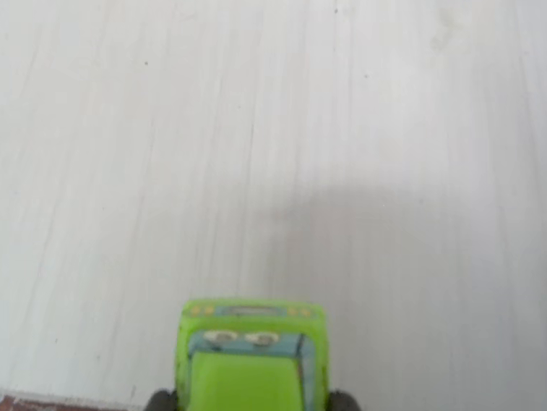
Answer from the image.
How far back from the lens is the surface at <462, 223>?
A: 5.9 in B: 3.6 in
=> A
How far back from the lens is the surface at <44, 35>?
A: 6.3 in B: 4.0 in
=> A
How far back from the lens is the surface at <511, 103>?
A: 3.3 in B: 1.7 in C: 6.3 in D: 12.2 in
=> C
How far back from the lens is the surface at <4, 85>?
A: 6.1 in B: 3.3 in C: 1.0 in D: 1.8 in
=> A
